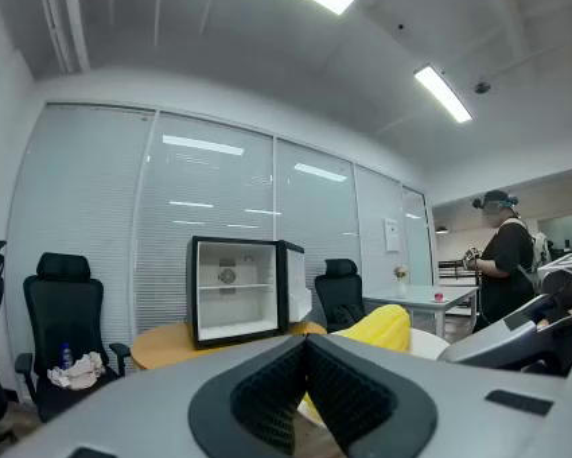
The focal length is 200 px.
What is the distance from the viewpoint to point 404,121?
2669mm

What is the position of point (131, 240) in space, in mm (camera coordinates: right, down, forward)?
(-1042, 68, 1205)

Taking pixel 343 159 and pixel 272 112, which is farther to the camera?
pixel 343 159

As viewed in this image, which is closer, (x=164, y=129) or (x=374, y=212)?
(x=164, y=129)

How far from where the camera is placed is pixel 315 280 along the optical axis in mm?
1620

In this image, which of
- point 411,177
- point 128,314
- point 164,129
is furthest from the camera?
point 411,177

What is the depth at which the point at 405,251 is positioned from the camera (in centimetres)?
264.6

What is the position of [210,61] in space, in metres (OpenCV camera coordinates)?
(-0.781, -1.675, 1.671)

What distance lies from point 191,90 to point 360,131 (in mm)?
2096

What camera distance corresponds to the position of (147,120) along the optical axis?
1.356 m

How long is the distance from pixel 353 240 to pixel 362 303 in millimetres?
710

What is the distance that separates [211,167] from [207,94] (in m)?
0.737

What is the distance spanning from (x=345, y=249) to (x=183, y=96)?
2103 mm

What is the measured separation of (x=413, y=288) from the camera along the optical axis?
190.8 centimetres

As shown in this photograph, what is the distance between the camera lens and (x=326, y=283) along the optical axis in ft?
5.265

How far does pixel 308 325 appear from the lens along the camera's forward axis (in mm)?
1101

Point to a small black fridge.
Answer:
(234, 290)

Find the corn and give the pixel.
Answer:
(378, 330)

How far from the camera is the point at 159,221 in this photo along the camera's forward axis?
1311mm
